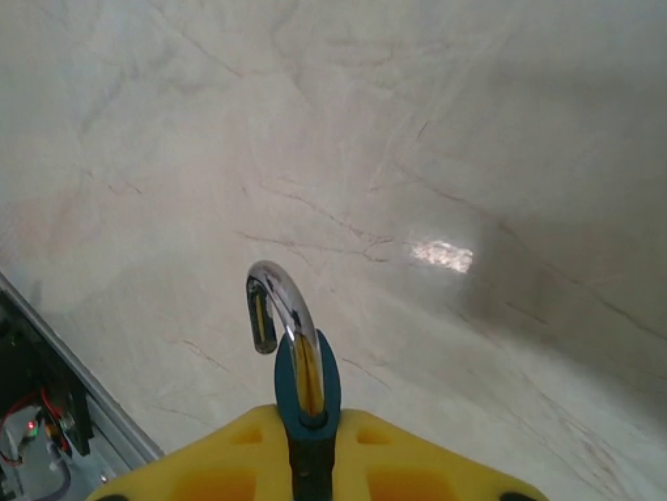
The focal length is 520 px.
### Tell me the distance from the viewpoint to the spot at (x=481, y=8).
Around 9.4 centimeters.

### What's the distance from my viewpoint to the spot at (x=9, y=102)?
Around 30.1 centimeters.

### How far into the scene is the spot at (x=80, y=195), counting from the camera?
Around 26.0 centimeters.

### Which is at less depth: the spot at (x=164, y=293) or the spot at (x=530, y=141)?
The spot at (x=530, y=141).

### Checking: how far is the spot at (x=17, y=323) from my camera right now?
Around 43.8 centimeters.

